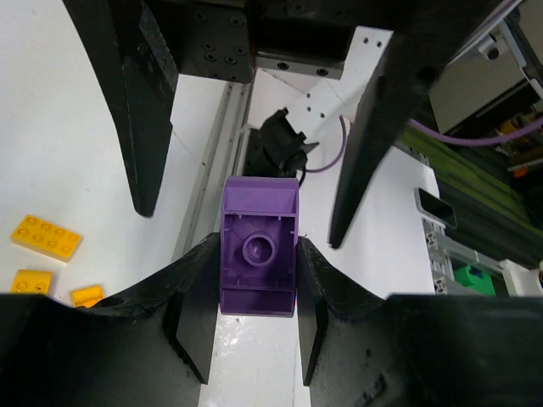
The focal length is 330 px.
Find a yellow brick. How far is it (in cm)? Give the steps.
Position in the image: (36, 235)
Endpoints: (40, 252), (51, 224)
Size in pixels = √((51 − 40)² + (252 − 224)²) = 30 px
Real size ≈ 3.3 cm
Distance = focal length × real size / size in pixels = 330 × 3.3 / 30 = 36.3 cm
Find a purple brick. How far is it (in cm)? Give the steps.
Position in the image: (259, 224)
Endpoints: (257, 314), (261, 178)
Size in pixels = √((261 − 257)² + (314 − 178)²) = 136 px
Real size ≈ 5.8 cm
Distance = focal length × real size / size in pixels = 330 × 5.8 / 136 = 14.1 cm
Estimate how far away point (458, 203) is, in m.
2.827
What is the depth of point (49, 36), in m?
0.530
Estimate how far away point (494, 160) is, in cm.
375.9
